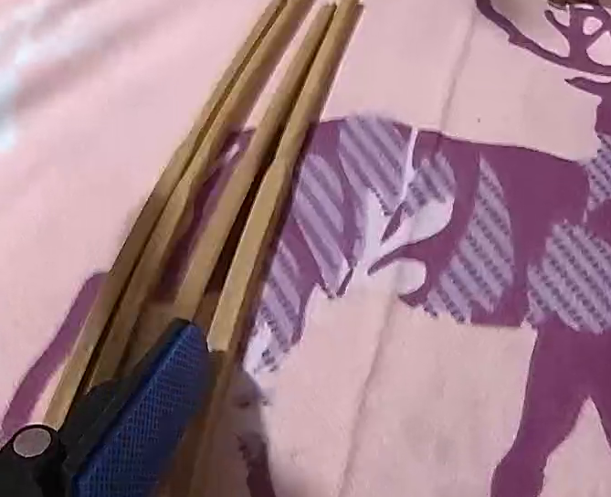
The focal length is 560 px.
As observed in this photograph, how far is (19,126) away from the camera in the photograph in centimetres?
17.5

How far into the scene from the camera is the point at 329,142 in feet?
0.523

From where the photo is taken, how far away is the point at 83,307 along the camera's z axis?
0.139 metres

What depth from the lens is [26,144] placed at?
0.171m

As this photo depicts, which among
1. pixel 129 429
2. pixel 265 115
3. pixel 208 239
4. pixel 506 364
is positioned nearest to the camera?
pixel 129 429

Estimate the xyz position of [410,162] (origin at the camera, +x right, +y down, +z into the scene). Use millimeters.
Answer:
(29, -24, 153)

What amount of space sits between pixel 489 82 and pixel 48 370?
15.4 centimetres

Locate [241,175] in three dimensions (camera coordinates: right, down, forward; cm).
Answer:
(-1.8, -1.9, 15.3)

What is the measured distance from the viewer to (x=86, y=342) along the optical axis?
131mm

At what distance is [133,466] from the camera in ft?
0.299

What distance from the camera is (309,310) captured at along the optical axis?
0.133m

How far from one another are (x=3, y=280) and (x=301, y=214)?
3.52 inches

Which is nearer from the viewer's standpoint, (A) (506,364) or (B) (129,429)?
(B) (129,429)

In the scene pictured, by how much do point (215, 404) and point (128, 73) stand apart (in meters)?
0.118

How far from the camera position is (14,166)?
0.166 metres

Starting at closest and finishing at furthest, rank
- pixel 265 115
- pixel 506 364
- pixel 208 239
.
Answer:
pixel 506 364, pixel 208 239, pixel 265 115

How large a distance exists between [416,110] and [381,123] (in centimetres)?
1.2

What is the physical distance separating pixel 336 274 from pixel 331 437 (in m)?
0.040

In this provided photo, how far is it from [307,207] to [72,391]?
0.253ft

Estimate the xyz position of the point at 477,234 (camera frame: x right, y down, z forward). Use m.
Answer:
(0.043, -0.003, 0.138)

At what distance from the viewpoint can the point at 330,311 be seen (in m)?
0.133

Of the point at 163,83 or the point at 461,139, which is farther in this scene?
the point at 163,83

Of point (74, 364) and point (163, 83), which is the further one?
point (163, 83)
